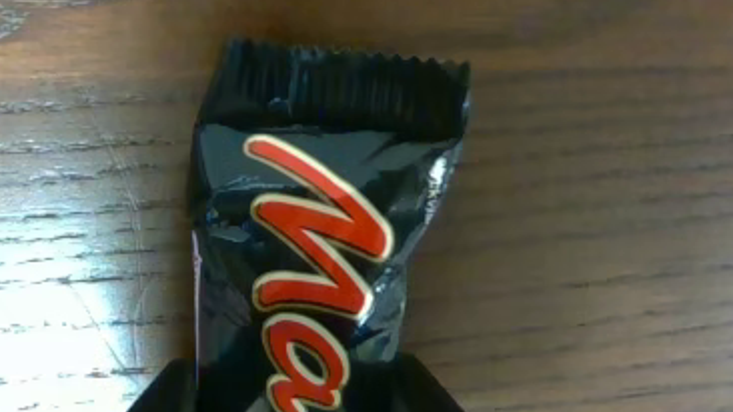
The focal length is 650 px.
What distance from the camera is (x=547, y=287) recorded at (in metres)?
0.101

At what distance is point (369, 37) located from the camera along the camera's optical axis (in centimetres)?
8.8

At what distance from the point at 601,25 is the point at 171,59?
0.059 meters

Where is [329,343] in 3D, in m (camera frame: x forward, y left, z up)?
(0.076, 0.004, -0.016)

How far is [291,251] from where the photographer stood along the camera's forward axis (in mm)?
73

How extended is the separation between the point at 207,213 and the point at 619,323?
6.6 cm

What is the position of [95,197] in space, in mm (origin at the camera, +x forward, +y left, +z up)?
(88, 38, 1)

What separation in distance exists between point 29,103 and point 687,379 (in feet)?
0.348

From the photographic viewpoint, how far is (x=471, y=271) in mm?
98

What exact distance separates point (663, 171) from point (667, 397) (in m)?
0.036

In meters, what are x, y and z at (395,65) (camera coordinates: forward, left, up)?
(0.074, -0.003, 0.016)

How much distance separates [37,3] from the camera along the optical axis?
3.15 inches

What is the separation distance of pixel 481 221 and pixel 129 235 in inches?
1.99

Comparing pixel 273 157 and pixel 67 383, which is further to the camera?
pixel 67 383

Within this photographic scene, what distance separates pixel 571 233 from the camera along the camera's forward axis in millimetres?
99

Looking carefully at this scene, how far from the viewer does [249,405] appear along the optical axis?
0.076 meters

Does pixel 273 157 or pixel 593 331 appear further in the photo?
pixel 593 331

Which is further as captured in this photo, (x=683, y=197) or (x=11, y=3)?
(x=683, y=197)

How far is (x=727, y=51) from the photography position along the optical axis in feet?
0.312

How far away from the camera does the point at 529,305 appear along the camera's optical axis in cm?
10.1

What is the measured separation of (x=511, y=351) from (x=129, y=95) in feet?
0.222
